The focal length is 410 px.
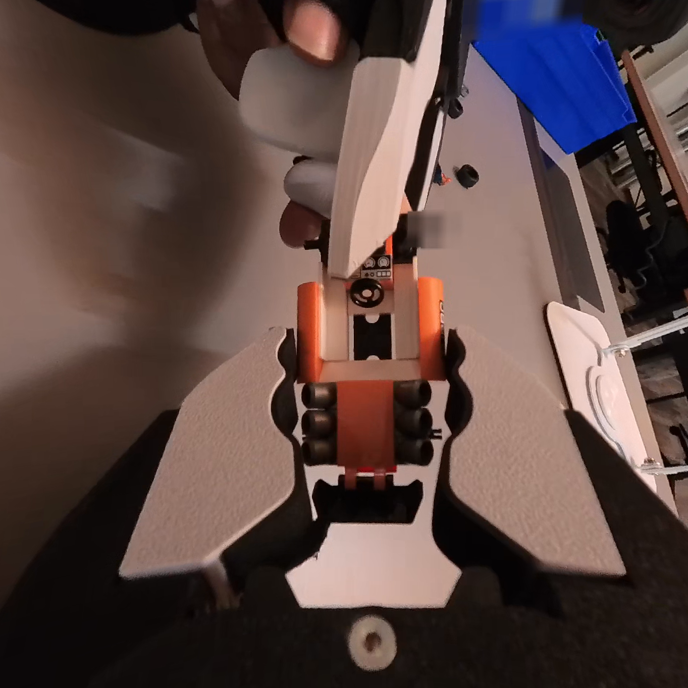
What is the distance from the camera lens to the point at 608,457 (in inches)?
2.97

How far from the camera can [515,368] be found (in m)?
0.103

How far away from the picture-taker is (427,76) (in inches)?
4.73

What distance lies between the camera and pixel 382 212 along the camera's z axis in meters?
0.115

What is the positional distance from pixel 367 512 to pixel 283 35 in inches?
5.51

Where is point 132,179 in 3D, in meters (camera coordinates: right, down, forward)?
(-0.092, -0.072, 0.189)

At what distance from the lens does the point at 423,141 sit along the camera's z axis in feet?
0.505

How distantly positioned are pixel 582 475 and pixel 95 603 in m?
0.081

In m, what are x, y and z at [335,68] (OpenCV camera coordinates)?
(-0.001, -0.079, 0.120)

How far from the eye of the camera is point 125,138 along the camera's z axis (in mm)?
194

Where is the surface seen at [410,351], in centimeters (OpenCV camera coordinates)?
(2.1, 0.3, 12.4)

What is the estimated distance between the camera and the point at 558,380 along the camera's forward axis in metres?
0.385

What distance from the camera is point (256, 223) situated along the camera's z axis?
8.77 inches

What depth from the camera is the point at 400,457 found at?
113mm
